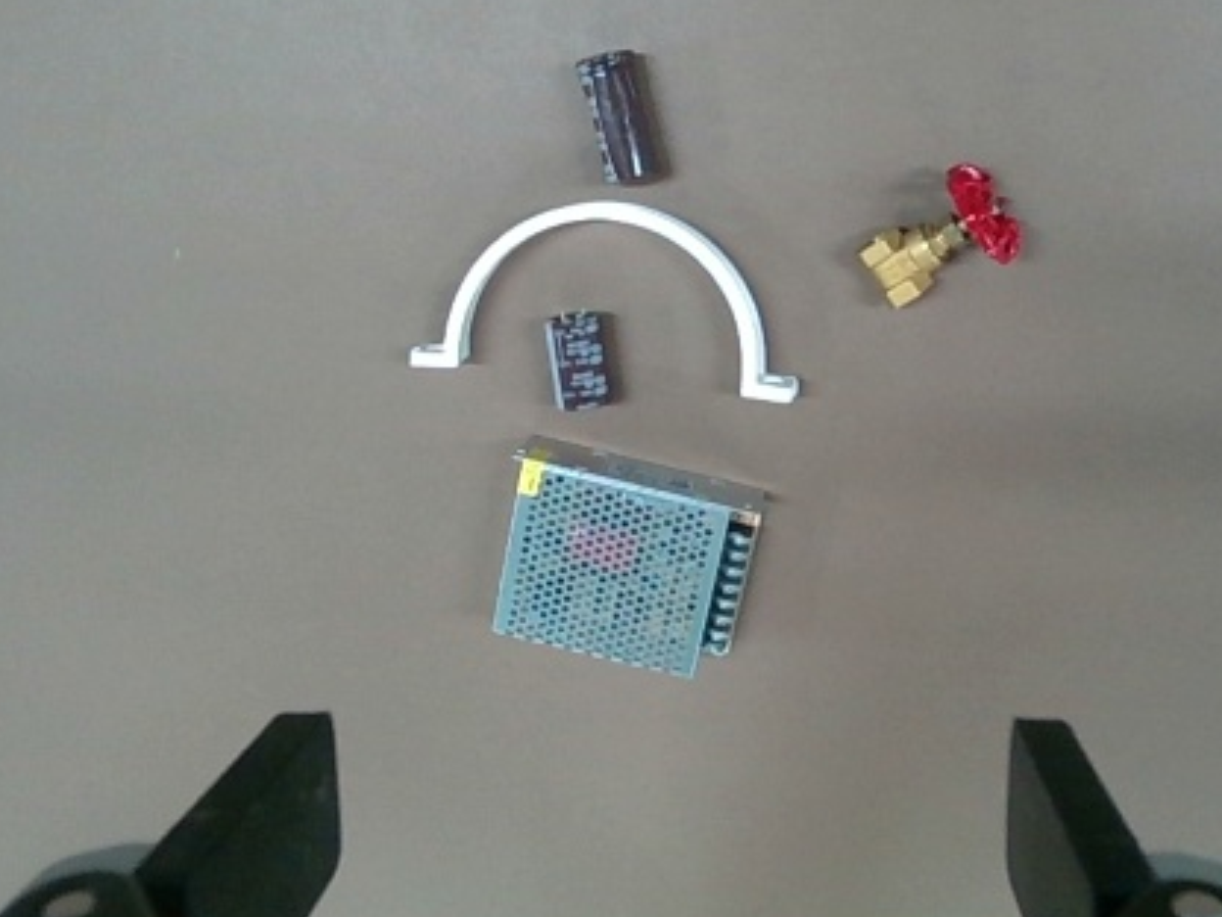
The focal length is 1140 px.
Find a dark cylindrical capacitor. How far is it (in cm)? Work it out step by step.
Location: (612, 74)
Edge pixels: (605, 53), (637, 181)
Apparent size = √((637 - 605)² + (181 - 53)²) = 132 px
Actual size ≈ 6.3 cm
Depth = focal length × actual size / apparent size = 1140 × 6.3 / 132 = 54.4 cm
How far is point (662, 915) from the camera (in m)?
0.669
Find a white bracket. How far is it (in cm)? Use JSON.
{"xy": [765, 383], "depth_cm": 57.5}
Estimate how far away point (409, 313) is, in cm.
60.4
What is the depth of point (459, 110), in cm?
57.9
